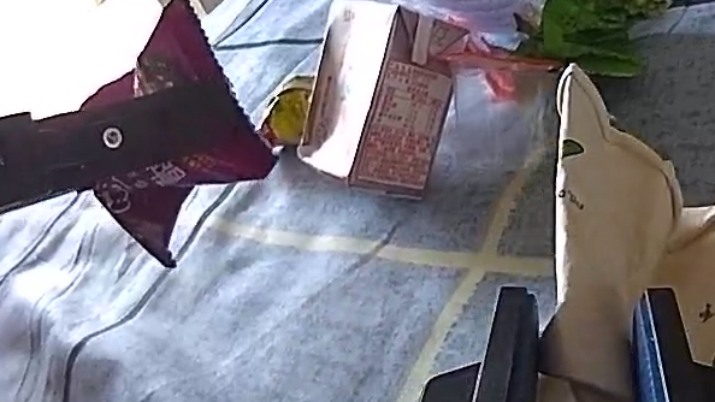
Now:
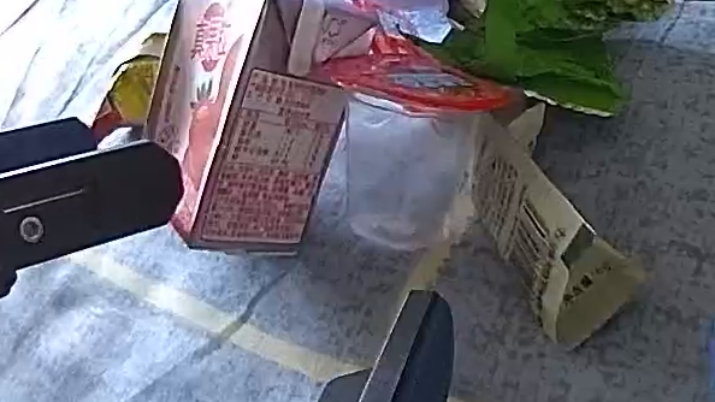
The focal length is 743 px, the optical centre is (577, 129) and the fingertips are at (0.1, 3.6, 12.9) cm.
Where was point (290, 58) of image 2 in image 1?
[413, 53]
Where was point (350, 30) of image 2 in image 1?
[451, 36]
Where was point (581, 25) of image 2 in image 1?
[609, 25]
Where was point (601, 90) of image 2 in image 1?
[625, 62]
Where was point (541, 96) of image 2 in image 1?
[584, 69]
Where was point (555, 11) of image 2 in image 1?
[589, 17]
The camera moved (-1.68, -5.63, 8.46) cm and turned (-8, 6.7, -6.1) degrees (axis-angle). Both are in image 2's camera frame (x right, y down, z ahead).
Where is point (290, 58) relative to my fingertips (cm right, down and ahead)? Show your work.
Match in image 1: (413, 53)
Lens distortion: large, but it mostly cancels out here
With the camera's turn undone = (413, 53) rotated by (8, -6.7, 6.1) degrees = (329, -81)
Disparity in y = -81 - 58 = -139 px
Pixels from centre = -81 - 129 = -210 px
Depth = (focal length · move down - pixels from centre · move ahead) / disparity = (743 · (-5.63) - (-210) · 8.46) / (-139) = (-4183.09 - (-1776.6)) / (-139) = -2406.49 / (-139) = 17.3 cm
Right of the camera ≈ -7.1 cm
Down from the camera ≈ -1.8 cm
Offset = (right, down, depth) - fingertips = (-7.1, -1.8, 17.3) - (0.1, 3.6, 12.9) = (-7.2, -5.4, 4.4) cm
Would closing now pinch that exact spot? no
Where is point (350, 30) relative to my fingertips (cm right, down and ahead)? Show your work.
Match in image 1: (451, 36)
Lens distortion: small
With the camera's turn undone = (451, 36) rotated by (8, -6.7, 6.1) degrees = (371, -95)
Disparity in y = -95 - 30 = -125 px
Pixels from centre = -95 - 129 = -224 px
Depth = (focal length · move down - pixels from centre · move ahead) / disparity = (743 · (-5.63) - (-224) · 8.46) / (-125) = (-4183.09 - (-1895.04)) / (-125) = -2288.05 / (-125) = 18.3 cm
Right of the camera ≈ -5.8 cm
Down from the camera ≈ -2.5 cm
Offset = (right, down, depth) - fingertips = (-5.8, -2.5, 18.3) - (0.1, 3.6, 12.9) = (-5.9, -6.1, 5.4) cm
Would closing now pinch that exact spot? no
